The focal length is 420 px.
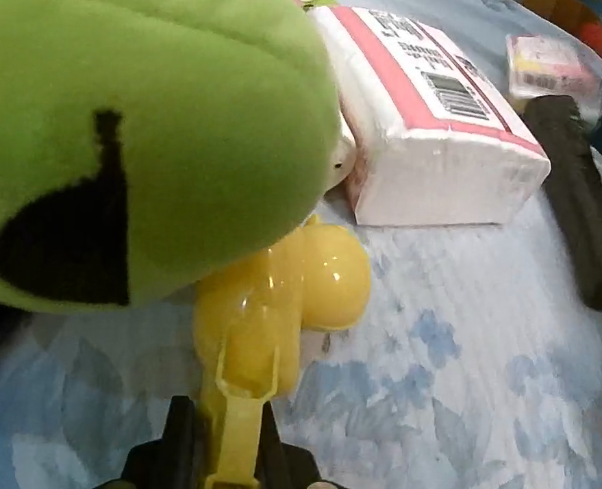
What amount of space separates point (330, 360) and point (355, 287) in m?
0.027

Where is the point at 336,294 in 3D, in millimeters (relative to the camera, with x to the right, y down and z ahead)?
(9, 13, 107)

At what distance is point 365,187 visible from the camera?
14.2cm

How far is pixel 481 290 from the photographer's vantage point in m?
0.152

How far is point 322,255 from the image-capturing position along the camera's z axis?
107 millimetres

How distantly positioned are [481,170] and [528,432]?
0.092m

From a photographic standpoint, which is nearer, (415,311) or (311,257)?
(311,257)

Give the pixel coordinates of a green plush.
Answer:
(54,115)

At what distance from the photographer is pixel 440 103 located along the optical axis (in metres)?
0.124

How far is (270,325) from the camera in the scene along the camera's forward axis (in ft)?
0.299

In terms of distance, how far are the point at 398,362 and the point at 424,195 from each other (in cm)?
5.9

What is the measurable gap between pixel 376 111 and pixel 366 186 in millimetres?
27

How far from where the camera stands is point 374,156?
13.2 centimetres

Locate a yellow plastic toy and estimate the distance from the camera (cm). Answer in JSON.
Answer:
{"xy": [279, 307], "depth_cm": 9.4}

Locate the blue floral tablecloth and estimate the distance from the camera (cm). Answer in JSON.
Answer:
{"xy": [423, 389], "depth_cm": 12.4}

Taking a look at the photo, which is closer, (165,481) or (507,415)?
(165,481)

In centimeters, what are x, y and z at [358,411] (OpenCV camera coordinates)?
(1.8, 4.8, 11.6)

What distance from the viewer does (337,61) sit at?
0.459ft

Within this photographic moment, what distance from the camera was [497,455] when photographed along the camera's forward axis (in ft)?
0.379

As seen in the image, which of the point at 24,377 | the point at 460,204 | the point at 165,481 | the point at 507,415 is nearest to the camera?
the point at 165,481
